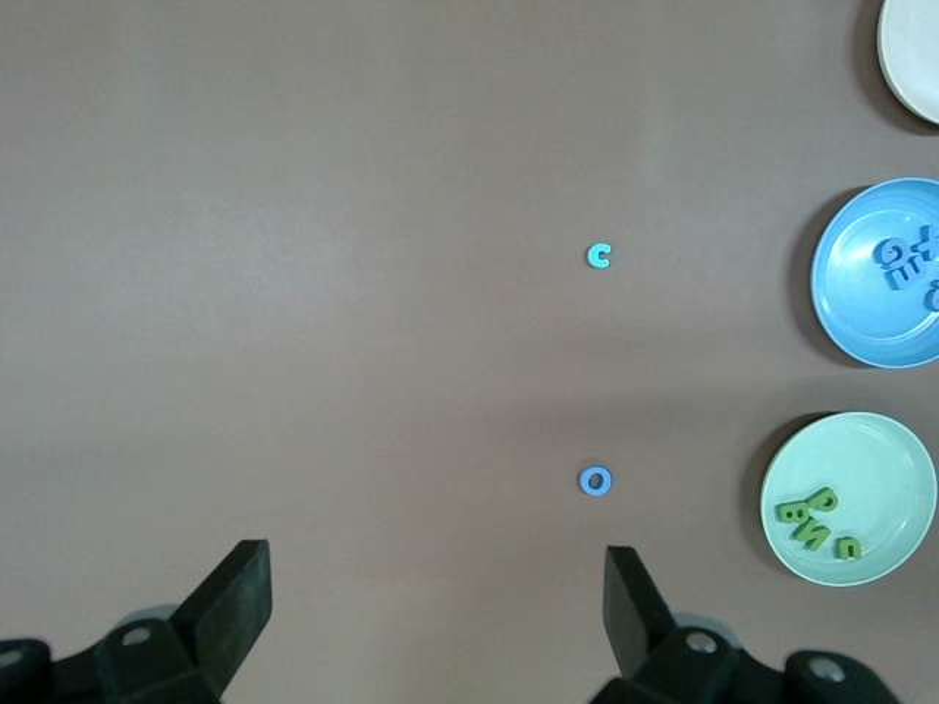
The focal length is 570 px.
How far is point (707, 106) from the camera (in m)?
0.586
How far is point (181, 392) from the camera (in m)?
0.592
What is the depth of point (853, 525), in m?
0.645
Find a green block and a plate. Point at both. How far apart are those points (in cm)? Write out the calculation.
Green block: pixel (813, 534), depth ≈ 64.0 cm
Plate: pixel (866, 458), depth ≈ 63.6 cm
Gap across the image ≈ 10.4 cm
Depth gap = 64.0 − 63.6 = 0.4 cm
Total distance = √(gap across the image² + depth gap²) = √(10.4² + 0.4²) = 10.4 cm
